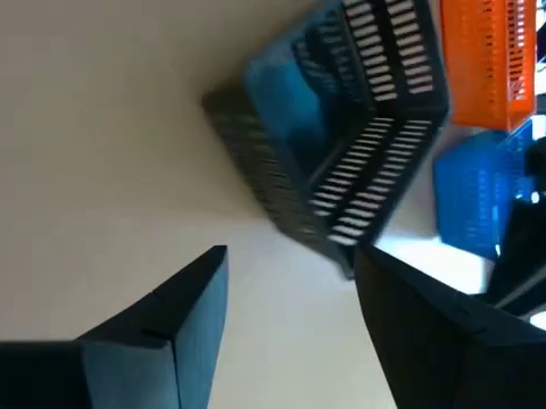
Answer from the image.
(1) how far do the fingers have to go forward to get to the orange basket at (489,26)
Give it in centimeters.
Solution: 28.0
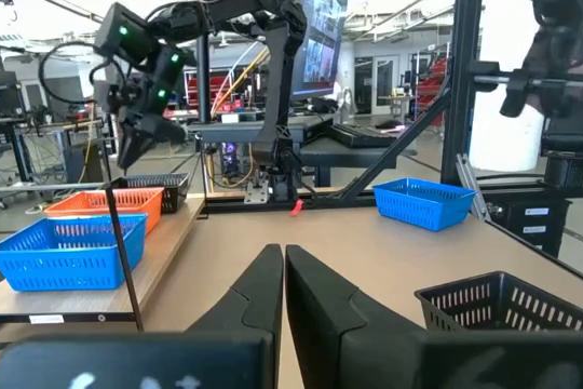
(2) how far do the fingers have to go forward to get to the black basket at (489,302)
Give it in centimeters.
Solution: 21.1
